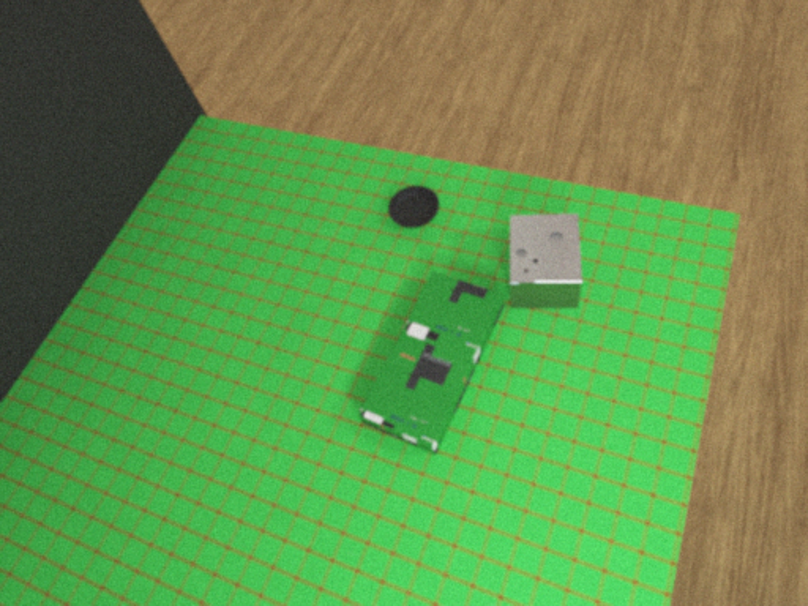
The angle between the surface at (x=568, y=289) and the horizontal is 89°.
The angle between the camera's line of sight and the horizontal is 59°.
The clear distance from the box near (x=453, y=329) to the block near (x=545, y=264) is 0.8 centimetres.
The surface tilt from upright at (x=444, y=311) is 90°.
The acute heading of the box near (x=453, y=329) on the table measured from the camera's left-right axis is 64°.
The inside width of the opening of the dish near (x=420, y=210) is 6.6 centimetres.
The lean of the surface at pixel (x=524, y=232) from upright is 90°.
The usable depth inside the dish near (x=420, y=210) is 1.0 centimetres.
